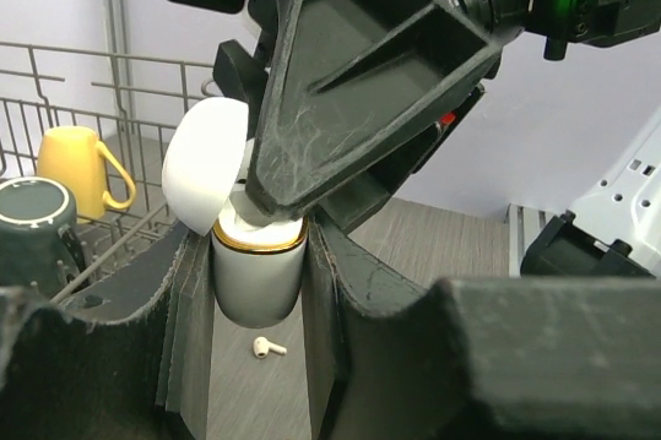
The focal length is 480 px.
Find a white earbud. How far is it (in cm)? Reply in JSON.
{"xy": [261, 346], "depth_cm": 45.8}
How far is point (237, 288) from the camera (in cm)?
11.0
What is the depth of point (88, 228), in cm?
54.8
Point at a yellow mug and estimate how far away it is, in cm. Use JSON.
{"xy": [74, 151], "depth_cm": 54.1}
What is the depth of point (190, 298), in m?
0.082
